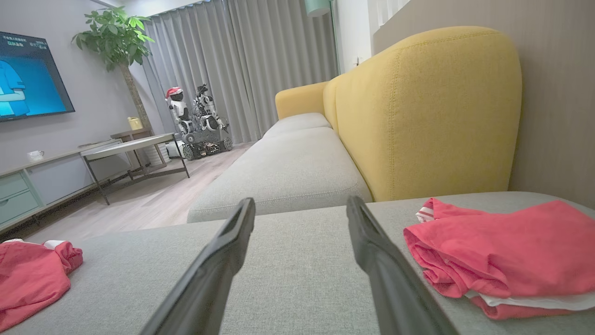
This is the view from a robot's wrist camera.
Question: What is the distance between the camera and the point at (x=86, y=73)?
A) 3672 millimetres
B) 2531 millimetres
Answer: B

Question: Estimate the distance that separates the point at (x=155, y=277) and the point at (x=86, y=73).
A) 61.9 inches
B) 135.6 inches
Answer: B

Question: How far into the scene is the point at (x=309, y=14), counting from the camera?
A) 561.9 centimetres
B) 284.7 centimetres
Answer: B

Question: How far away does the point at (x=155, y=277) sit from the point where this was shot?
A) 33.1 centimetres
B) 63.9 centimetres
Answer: A

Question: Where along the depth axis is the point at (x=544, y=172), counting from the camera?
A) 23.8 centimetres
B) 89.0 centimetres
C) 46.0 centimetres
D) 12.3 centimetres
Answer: C

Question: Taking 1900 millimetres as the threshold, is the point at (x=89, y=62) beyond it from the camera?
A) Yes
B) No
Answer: A

